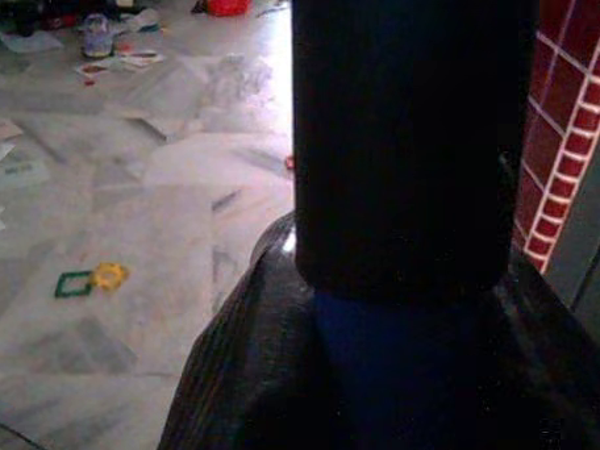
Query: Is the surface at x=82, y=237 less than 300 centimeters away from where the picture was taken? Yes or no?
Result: Yes.
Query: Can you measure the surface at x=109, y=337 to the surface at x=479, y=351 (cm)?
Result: 108.3 centimeters or so.
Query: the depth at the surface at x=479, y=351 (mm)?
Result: Depth: 63 millimeters.
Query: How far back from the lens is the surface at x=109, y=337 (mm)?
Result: Maybe 1055 millimeters.
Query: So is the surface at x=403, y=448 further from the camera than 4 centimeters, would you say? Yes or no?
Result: Yes.
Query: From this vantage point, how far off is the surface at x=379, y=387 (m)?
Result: I'd say 0.062 meters.
